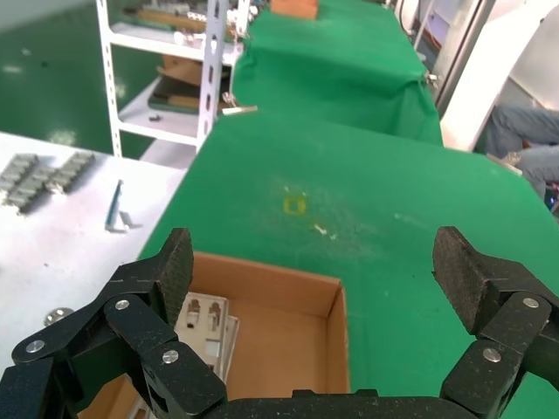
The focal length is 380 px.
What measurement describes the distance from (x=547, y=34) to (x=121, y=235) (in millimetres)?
3446

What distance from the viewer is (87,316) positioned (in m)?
0.103

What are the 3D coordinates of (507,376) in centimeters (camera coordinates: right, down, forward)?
(4.8, 3.5, 7.9)

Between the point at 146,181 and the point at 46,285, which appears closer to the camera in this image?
the point at 46,285

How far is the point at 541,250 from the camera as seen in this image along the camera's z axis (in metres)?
0.555

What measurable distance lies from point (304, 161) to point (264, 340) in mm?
337

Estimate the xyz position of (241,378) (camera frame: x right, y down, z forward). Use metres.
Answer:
(-0.033, 0.147, 0.329)

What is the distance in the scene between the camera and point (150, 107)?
1632mm

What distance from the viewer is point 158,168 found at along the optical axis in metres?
0.725

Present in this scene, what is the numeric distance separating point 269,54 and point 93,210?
29.47 inches

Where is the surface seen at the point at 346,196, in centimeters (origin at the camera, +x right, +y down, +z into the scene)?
(10.1, -1.9, 57.1)

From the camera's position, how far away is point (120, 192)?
2.142 ft

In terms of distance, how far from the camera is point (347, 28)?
1.395 metres

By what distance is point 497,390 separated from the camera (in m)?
0.075

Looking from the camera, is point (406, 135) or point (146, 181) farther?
point (406, 135)

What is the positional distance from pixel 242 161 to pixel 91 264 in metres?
0.261

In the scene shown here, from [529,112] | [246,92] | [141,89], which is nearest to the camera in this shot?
[246,92]

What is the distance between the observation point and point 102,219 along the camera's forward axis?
59.6cm

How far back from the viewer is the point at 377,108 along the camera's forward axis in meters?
1.205

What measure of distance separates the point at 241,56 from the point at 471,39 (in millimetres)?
1012

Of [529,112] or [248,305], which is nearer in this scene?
[248,305]

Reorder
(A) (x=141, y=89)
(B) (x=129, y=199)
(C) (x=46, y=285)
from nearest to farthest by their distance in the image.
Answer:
(C) (x=46, y=285)
(B) (x=129, y=199)
(A) (x=141, y=89)

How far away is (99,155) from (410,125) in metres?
0.921
